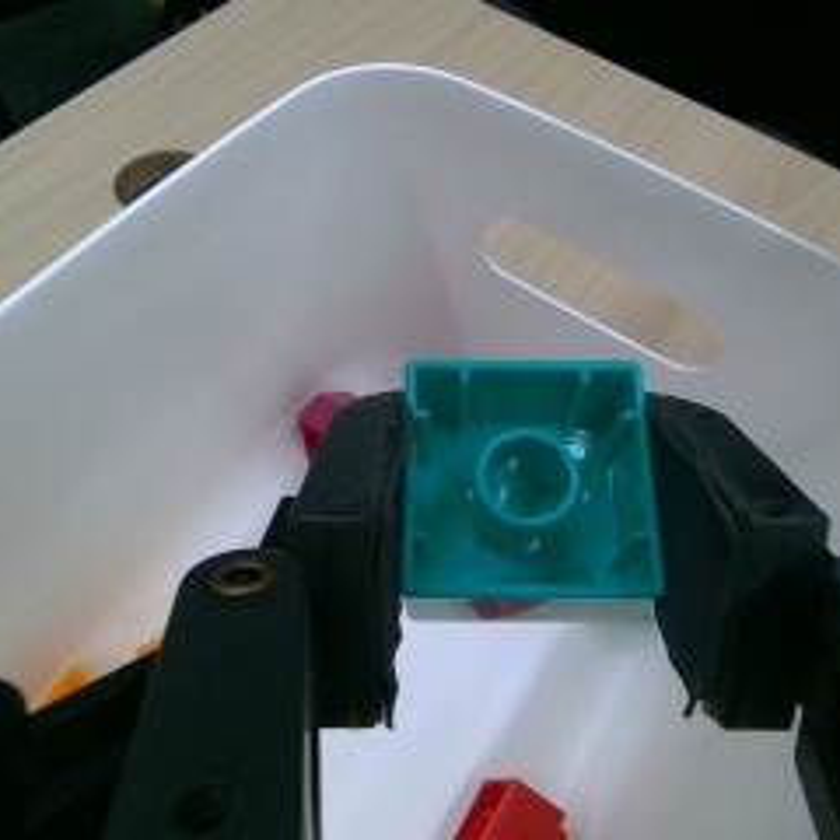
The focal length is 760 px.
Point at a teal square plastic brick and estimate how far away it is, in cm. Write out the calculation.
Pixel: (526, 488)
Opposite edges: (533, 362), (533, 600)
Span in the image = 600 − 362 = 238 px
Real span ≈ 2.7 cm
Depth = focal length × real span / span in the image = 760 × 2.7 / 238 = 8.6 cm
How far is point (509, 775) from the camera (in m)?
0.252
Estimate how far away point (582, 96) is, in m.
0.454
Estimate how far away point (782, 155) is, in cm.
44.3
